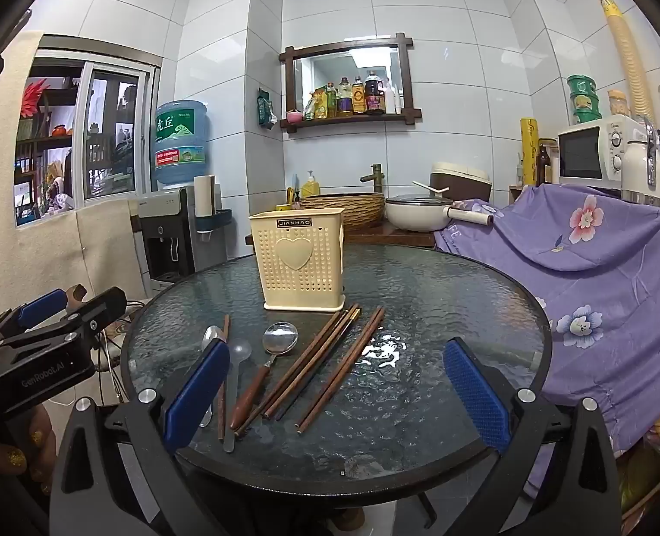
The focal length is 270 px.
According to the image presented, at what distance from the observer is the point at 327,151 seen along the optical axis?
137.4cm

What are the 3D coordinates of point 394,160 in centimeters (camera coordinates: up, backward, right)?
(57.1, -129.8, 34.0)

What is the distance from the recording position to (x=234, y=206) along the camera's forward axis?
3.851ft

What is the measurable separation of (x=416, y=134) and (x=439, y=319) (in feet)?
3.922

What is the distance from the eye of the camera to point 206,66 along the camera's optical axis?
0.977 metres

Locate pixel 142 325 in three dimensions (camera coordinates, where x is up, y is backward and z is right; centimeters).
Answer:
(-10.4, -38.0, -33.6)

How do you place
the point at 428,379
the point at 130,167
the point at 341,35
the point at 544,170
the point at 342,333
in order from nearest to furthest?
the point at 428,379 < the point at 342,333 < the point at 544,170 < the point at 130,167 < the point at 341,35

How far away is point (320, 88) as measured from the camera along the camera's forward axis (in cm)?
119.9

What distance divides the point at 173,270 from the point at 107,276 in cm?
33.8

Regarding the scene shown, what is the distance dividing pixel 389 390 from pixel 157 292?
124.0cm

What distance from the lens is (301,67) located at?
1242 millimetres

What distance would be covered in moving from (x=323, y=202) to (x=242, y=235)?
438 millimetres

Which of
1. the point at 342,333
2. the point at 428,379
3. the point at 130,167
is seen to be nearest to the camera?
the point at 428,379

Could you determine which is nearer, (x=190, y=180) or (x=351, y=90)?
(x=190, y=180)

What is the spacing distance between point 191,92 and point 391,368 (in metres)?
1.526

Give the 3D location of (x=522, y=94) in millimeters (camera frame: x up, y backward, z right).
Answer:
(977, -952, 1081)

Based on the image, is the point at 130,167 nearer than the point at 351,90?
Yes

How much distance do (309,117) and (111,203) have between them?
1.085m

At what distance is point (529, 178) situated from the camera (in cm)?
96.3

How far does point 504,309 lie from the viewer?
0.369 metres

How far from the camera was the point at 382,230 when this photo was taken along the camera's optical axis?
1.060 metres

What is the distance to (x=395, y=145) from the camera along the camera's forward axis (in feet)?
4.177

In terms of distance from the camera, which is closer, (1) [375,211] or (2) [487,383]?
(2) [487,383]
